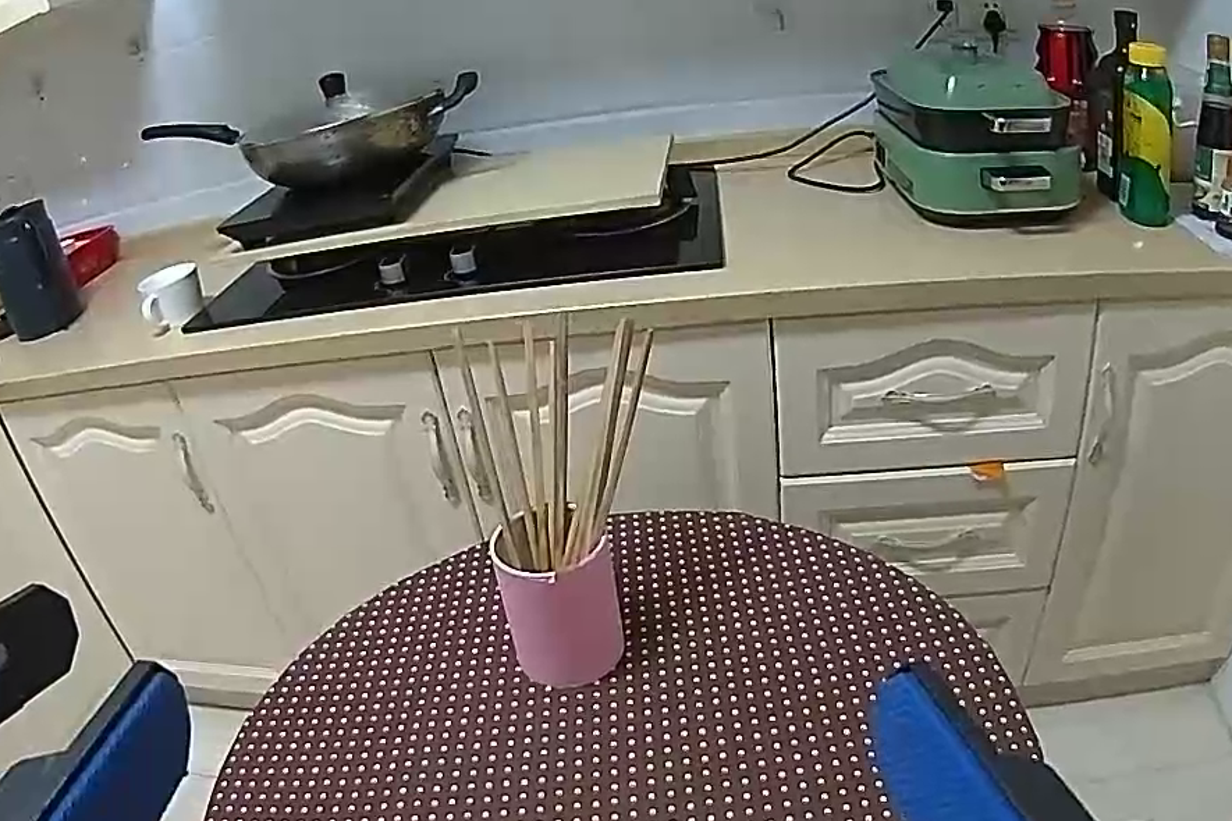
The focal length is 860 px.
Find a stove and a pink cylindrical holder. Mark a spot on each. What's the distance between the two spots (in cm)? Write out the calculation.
Stove: pixel (673, 237), depth ≈ 106.7 cm
Pink cylindrical holder: pixel (565, 619), depth ≈ 55.6 cm
Difference in the image plane ≈ 40.4 cm
Depth difference = 106.7 - 55.6 = 51.1 cm
Total distance = sqrt(difference in the image plane^2 + depth difference^2) = sqrt(40.4^2 + 51.1^2) = 65.1 cm
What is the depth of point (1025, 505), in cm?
97.8
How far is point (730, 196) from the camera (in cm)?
117.6
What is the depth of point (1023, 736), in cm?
45.8
